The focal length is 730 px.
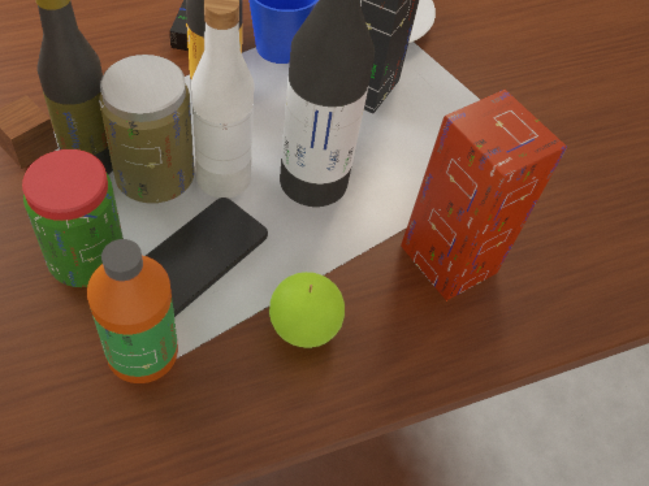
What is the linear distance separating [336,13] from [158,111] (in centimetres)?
18.5

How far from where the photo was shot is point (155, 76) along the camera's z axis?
682 mm

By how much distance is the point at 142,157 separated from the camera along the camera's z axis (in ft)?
2.29

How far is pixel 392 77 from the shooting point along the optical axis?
87.1 centimetres

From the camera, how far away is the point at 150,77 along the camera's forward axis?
26.77 inches

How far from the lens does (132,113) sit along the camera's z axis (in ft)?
2.15

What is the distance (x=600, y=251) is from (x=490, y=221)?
8.50 inches

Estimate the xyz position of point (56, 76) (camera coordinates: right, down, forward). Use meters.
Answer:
(-0.249, -0.156, 0.656)

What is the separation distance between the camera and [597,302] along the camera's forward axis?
75.7 centimetres

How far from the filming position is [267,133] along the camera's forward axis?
841 mm

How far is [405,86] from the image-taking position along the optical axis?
909mm

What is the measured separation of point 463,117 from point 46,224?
36.6 cm

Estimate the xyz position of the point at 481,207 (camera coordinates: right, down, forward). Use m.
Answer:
(0.131, -0.030, 0.623)

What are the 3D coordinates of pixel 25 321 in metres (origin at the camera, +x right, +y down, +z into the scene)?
(-0.285, 0.075, 0.674)

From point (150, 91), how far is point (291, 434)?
13.36 inches

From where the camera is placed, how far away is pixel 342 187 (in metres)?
0.78

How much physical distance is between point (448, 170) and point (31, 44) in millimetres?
570
